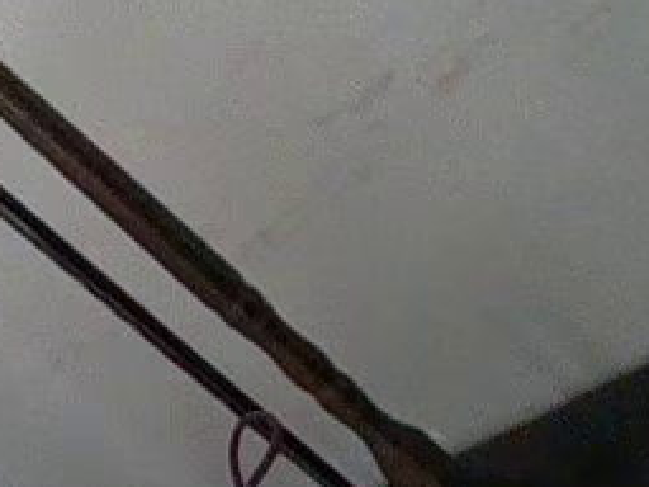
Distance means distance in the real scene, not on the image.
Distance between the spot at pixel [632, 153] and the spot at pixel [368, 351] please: roughly 159 millimetres
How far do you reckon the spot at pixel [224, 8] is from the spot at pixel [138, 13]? roughly 37 millimetres
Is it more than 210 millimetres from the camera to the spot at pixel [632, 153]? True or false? true
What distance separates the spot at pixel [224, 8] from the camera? roughly 409 millimetres
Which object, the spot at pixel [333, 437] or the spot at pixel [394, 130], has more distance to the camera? the spot at pixel [333, 437]
